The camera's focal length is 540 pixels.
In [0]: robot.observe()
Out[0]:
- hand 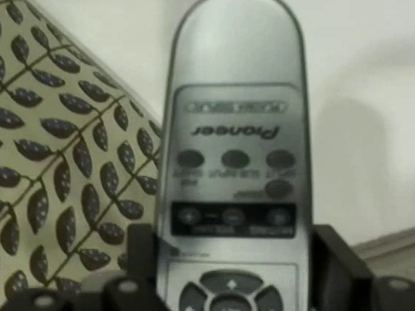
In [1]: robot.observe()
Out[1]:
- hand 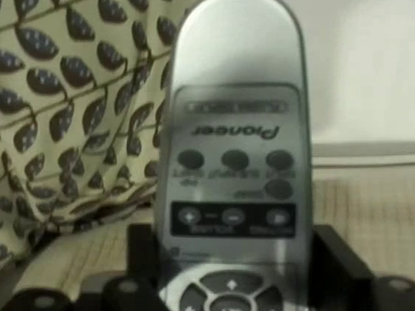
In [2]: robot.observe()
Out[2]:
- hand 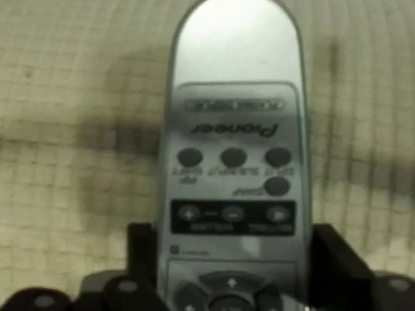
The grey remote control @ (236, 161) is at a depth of 0.155 meters.
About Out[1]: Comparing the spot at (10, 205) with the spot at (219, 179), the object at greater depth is the spot at (10, 205).
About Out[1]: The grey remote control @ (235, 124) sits 0.150 meters from the camera.
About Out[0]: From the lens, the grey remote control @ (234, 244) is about 0.157 meters away.
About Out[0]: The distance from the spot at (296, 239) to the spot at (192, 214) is 0.030 meters.
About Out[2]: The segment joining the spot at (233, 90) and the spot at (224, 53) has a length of 0.010 meters.
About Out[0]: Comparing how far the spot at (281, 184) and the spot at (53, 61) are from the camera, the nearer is the spot at (281, 184).
